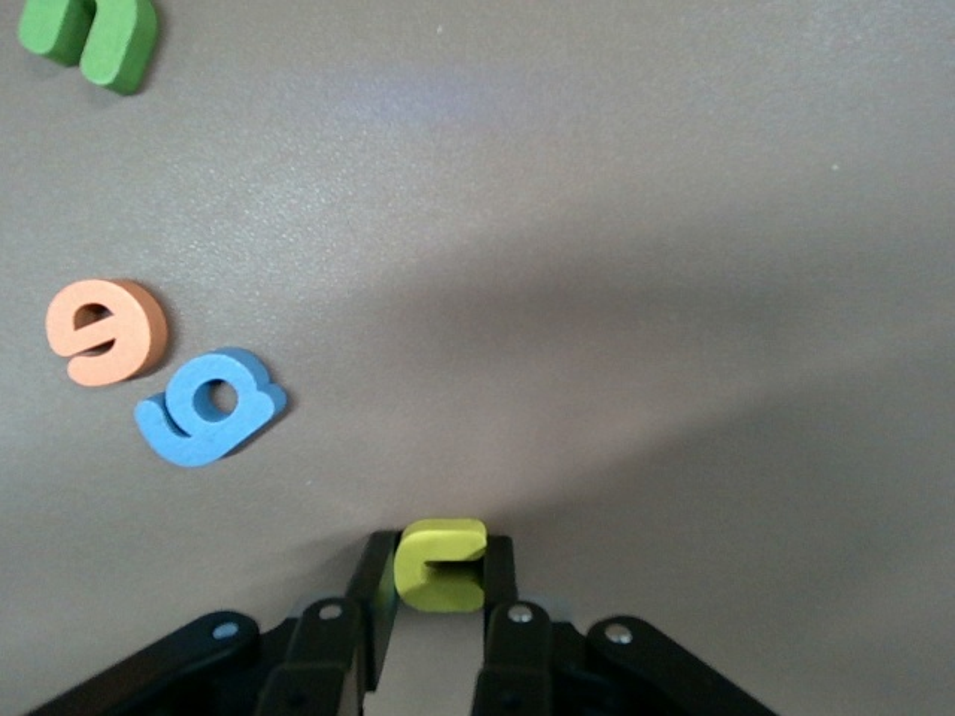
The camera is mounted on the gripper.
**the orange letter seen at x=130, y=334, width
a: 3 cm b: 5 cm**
a

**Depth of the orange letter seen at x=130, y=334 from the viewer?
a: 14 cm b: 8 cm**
a

